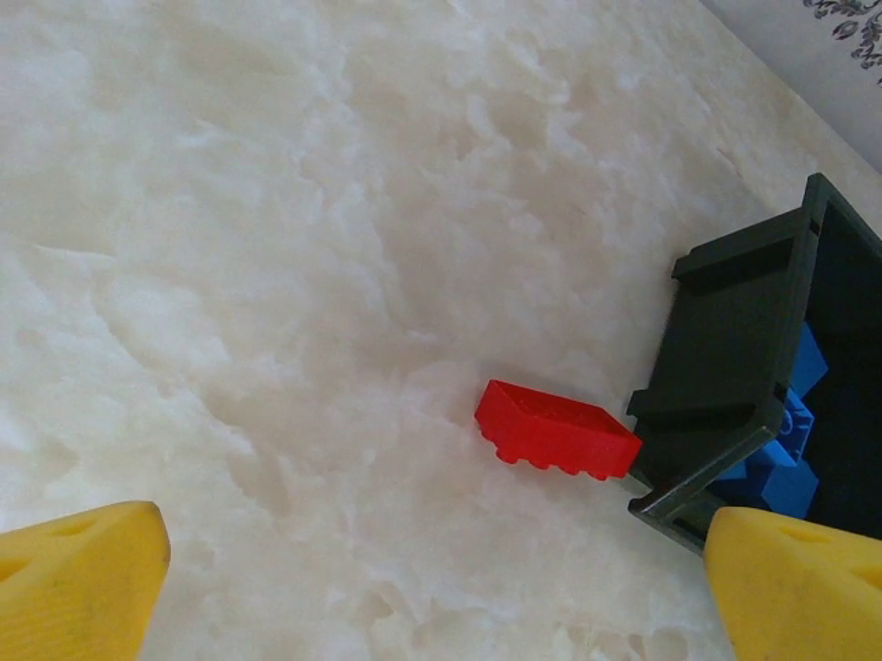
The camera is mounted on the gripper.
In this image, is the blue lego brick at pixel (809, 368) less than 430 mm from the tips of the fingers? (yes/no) Yes
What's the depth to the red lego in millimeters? 212 mm
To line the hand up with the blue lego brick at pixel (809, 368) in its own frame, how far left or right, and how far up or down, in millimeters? Right: 209 mm, down: 76 mm
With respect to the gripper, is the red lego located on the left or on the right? Right
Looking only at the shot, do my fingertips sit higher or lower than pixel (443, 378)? Lower
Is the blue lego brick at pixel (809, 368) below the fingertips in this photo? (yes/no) No
